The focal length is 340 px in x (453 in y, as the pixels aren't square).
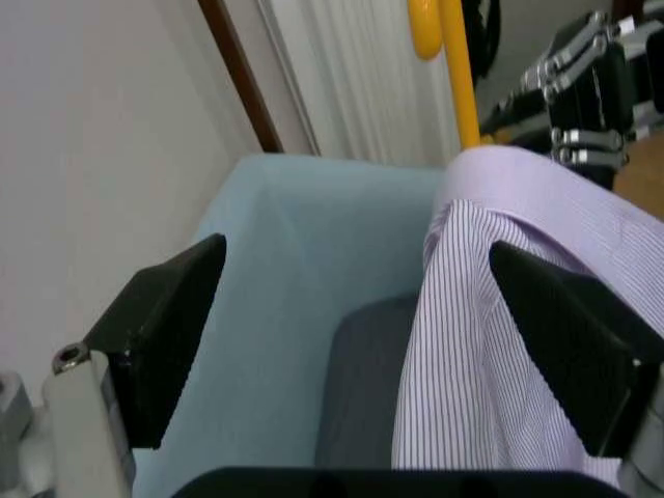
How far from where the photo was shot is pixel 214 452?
0.494 metres

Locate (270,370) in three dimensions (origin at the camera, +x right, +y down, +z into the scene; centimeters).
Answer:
(-11.0, 16.8, 63.2)

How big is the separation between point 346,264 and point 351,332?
12.9 cm

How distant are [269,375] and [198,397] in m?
0.163

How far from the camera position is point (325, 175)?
69.9 centimetres

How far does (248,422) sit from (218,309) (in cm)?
15.1

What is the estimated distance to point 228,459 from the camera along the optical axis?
0.516 m

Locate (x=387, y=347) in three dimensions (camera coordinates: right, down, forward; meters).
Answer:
(0.130, 0.159, 0.752)

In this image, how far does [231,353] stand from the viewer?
555mm

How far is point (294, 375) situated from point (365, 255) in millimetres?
253

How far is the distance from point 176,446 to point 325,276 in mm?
436

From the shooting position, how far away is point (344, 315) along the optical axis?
0.860 m

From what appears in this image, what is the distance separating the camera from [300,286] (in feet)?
2.505

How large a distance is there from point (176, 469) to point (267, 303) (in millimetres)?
266

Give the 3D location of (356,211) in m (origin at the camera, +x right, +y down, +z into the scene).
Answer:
(0.057, -0.064, 0.711)

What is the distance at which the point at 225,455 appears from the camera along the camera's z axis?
511 millimetres

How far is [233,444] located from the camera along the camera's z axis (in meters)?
0.528

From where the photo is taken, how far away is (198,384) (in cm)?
48.9
